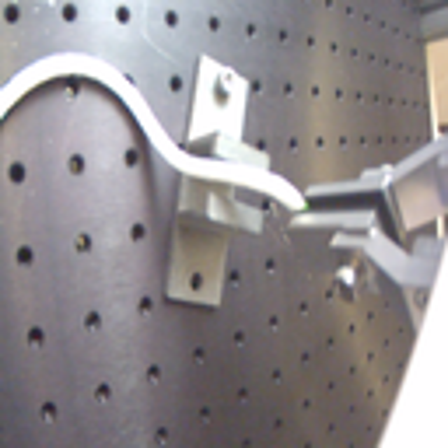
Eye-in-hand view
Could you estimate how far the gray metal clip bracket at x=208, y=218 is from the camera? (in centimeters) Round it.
15 cm

